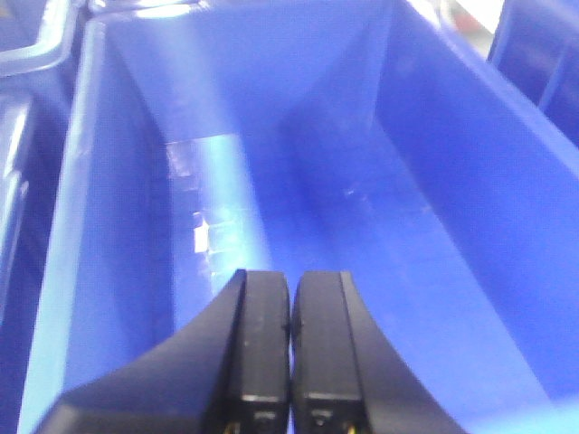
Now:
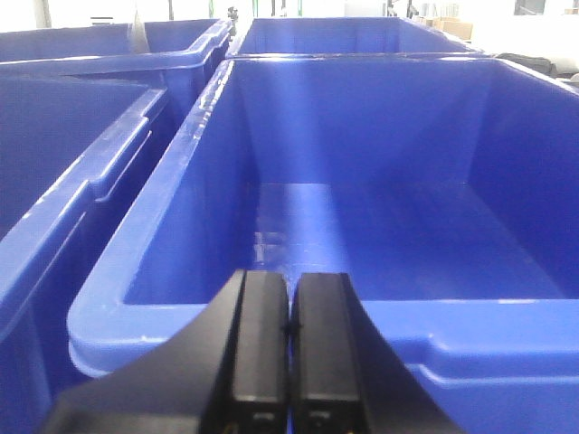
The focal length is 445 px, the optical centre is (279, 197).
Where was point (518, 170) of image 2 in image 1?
[418, 118]
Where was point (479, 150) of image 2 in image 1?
[382, 84]
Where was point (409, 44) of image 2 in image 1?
out of view
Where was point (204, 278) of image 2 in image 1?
[120, 343]
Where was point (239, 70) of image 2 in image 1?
[114, 32]
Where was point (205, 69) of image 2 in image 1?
[70, 50]
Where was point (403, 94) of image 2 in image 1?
[303, 35]
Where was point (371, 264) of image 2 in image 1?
[286, 237]
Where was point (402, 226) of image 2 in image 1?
[313, 182]
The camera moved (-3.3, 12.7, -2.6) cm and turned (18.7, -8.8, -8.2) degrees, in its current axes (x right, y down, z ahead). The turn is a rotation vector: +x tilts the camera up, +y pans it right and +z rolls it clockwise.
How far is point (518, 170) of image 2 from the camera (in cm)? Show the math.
In image 1: (418, 118)
Lens distortion: small
Without the rotation = (418, 118) rotated by (-18.7, 8.8, 8.2) degrees = (498, 291)
Parallax in y = 291 - 170 = 121 px
Pixels from centre = 291 - 197 = 94 px
Depth = (focal length * move down - pixels from centre * move ahead) / parallax = (445 * 12.7 - 94 * (-2.6)) / 121 = (5651.5 - (-244.4)) / 121 = 5895.9 / 121 = 48.7 cm
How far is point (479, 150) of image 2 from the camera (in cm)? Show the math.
In image 1: (382, 84)
Lens distortion: small
Without the rotation = (382, 84) rotated by (-18.7, 8.8, 8.2) degrees = (459, 251)
Parallax in y = 251 - 150 = 101 px
Pixels from centre = 251 - 197 = 54 px
Depth = (focal length * move down - pixels from centre * move ahead) / parallax = (445 * 12.7 - 54 * (-2.6)) / 101 = (5651.5 - (-140.4)) / 101 = 5791.9 / 101 = 57.3 cm
